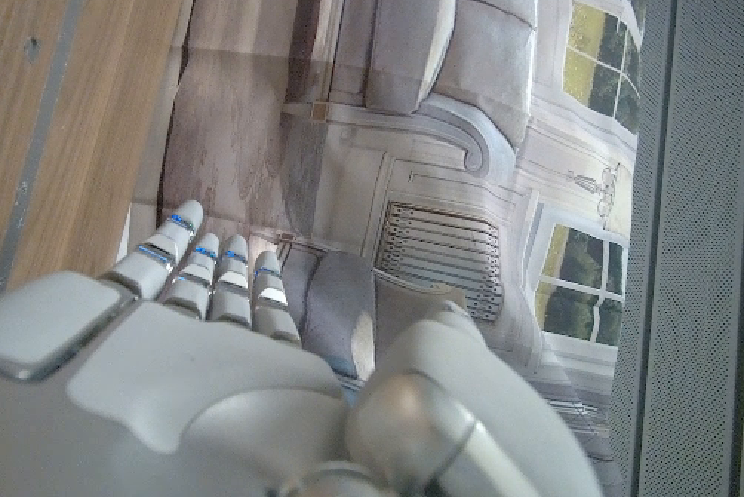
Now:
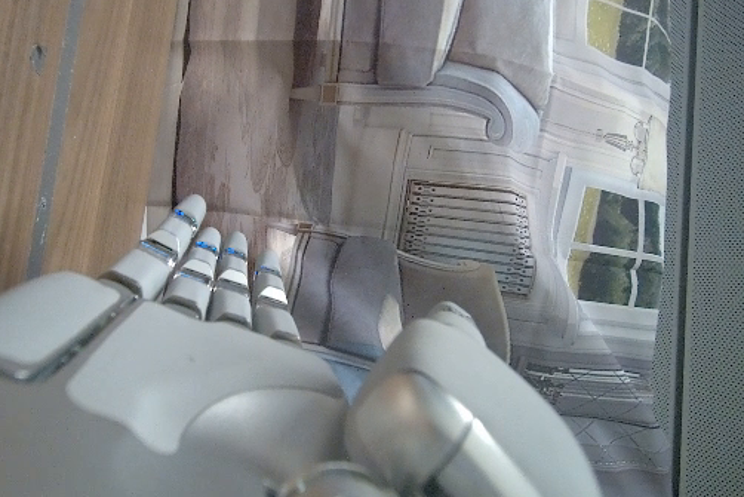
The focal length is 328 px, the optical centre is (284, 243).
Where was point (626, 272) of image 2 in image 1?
[589, 308]
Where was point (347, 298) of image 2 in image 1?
[323, 311]
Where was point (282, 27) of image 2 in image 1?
[278, 44]
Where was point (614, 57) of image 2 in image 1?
[587, 105]
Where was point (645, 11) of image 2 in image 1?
[617, 66]
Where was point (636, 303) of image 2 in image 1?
[597, 339]
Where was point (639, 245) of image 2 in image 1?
[602, 284]
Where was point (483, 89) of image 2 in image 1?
[464, 122]
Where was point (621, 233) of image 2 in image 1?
[586, 271]
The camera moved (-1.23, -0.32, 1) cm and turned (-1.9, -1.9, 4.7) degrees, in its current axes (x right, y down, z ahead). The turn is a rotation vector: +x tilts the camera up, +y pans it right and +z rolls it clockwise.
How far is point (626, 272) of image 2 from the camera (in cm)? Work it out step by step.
Same point in image 1: (589, 308)
Lens distortion: small
Corrected for the turn = (589, 308) rotated by (1.9, 1.9, -4.7) degrees = (612, 272)
Shift in x = 612 - 626 = -14 px
Pixels from centre = 612 - 284 = 328 px
Depth = (focal length * move right - pixels from centre * move ahead) / shift = (328 * (-1.23) - 328 * 1) / (-14) = (-403.44 - 328) / (-14) = -731.44 / (-14) = 52.2 cm
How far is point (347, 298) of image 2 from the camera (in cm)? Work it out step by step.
Same point in image 1: (323, 311)
Lens distortion: small
Corrected for the turn = (323, 311) rotated by (1.9, 1.9, -4.7) degrees = (339, 296)
Shift in x = 339 - 347 = -8 px, too small to triangulate
Depth by eye ~ 50.0 cm
